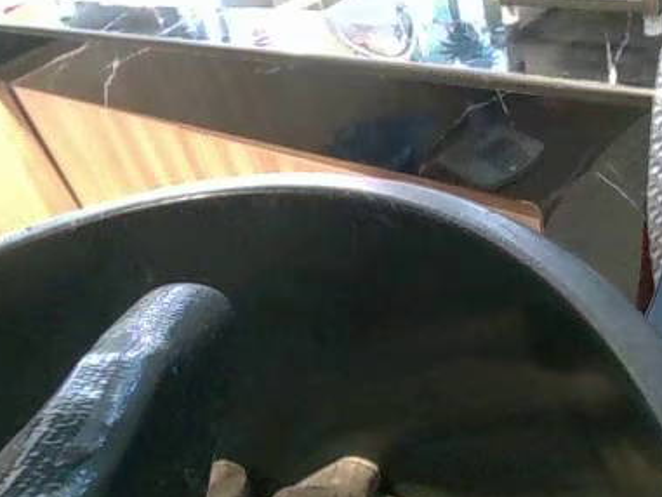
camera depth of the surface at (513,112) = 18.1 in
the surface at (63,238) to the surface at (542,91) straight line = 12.3 in
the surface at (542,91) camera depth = 17.0 in
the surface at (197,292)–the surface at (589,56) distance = 16.0 in
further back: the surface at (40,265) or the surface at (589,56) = the surface at (589,56)
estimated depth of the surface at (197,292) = 3.8 in
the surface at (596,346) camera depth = 5.7 in
